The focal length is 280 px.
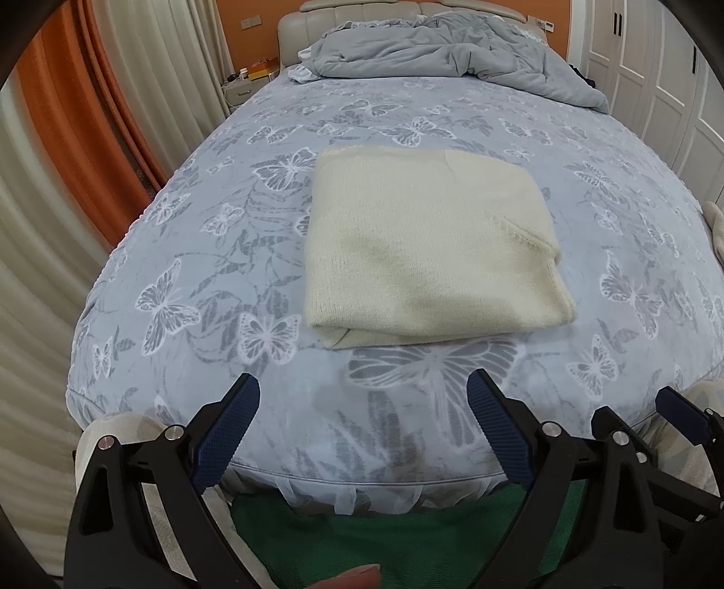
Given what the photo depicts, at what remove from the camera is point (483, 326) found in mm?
207

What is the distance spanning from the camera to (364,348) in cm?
24.2

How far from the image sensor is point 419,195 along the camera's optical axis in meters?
0.25

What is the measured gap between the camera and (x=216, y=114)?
140.8cm

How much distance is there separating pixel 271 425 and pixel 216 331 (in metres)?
0.12

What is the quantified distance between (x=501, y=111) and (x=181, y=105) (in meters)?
1.59

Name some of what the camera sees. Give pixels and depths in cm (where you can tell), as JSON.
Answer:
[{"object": "crumpled grey duvet", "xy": [444, 50]}, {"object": "butterfly-print bed sheet", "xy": [226, 254], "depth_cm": 32.5}, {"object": "cream knitted sweater", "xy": [426, 245], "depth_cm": 21.9}]

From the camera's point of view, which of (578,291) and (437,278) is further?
(578,291)

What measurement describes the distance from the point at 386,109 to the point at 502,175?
17.33 inches

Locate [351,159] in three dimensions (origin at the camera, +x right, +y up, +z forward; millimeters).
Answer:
(-10, 149, 284)

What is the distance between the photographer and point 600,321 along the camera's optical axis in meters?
0.22

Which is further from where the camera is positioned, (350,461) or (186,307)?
(186,307)

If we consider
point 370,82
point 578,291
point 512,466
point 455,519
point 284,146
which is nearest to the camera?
point 512,466

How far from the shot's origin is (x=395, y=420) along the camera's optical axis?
0.20 meters

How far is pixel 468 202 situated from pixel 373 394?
0.649ft

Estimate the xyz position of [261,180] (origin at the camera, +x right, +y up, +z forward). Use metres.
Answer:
(-0.167, 0.191, 0.419)

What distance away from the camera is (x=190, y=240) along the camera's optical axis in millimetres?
353

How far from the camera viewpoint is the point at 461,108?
1.884 ft
